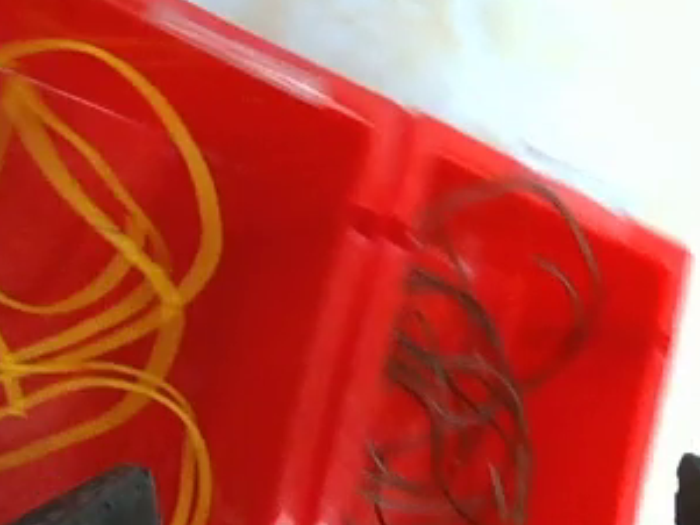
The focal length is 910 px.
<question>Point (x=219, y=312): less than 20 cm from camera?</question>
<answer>nope</answer>
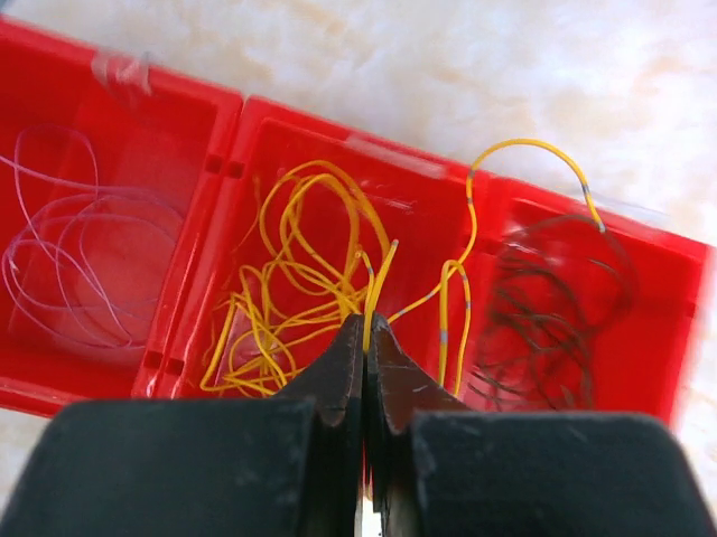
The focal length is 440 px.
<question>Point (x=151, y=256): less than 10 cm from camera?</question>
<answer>nope</answer>
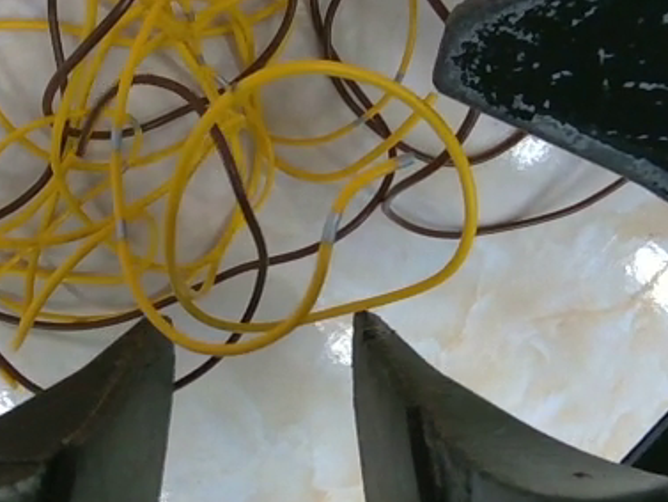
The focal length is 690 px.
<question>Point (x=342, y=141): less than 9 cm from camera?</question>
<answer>nope</answer>
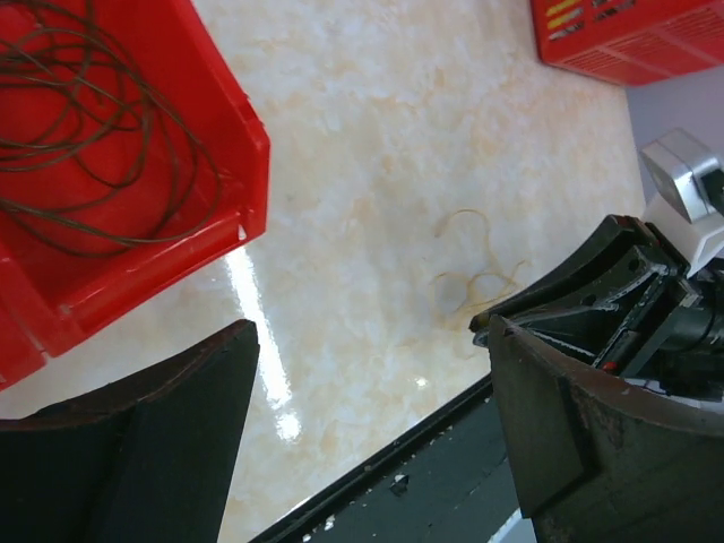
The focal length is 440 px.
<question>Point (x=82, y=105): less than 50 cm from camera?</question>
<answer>yep</answer>
